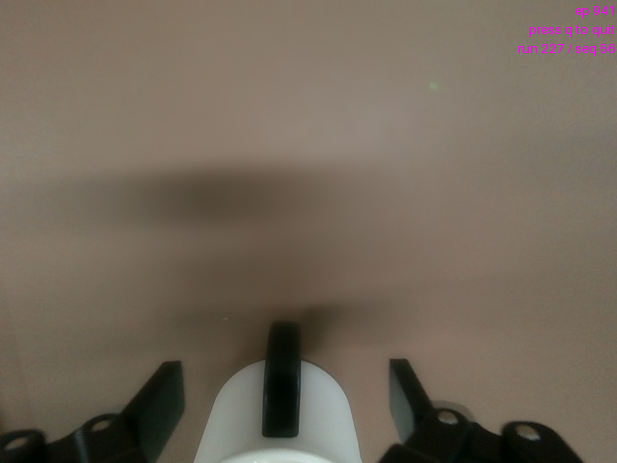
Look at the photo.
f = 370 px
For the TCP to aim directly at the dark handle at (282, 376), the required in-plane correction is 0.2 cm left and 0.4 cm down.
